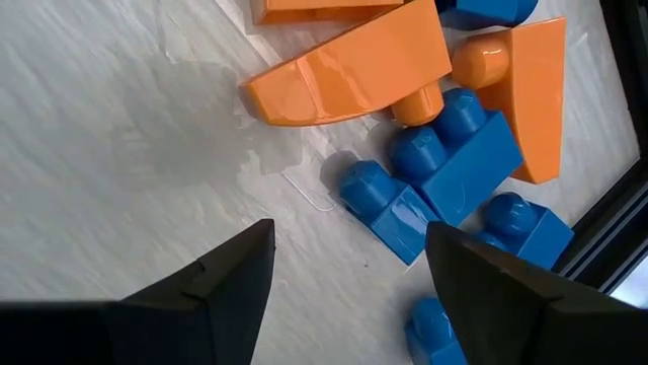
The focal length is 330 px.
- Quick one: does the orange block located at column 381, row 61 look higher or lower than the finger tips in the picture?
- higher
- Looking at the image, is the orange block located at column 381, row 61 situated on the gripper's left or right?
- right
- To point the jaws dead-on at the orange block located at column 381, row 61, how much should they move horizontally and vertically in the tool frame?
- right 1.6 cm, then up 5.5 cm
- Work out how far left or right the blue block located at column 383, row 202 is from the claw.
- right 2.1 cm
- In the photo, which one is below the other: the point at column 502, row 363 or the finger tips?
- the point at column 502, row 363
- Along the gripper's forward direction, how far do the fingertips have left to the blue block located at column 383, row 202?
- approx. 6.3 cm
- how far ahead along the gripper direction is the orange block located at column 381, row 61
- approx. 6.4 cm
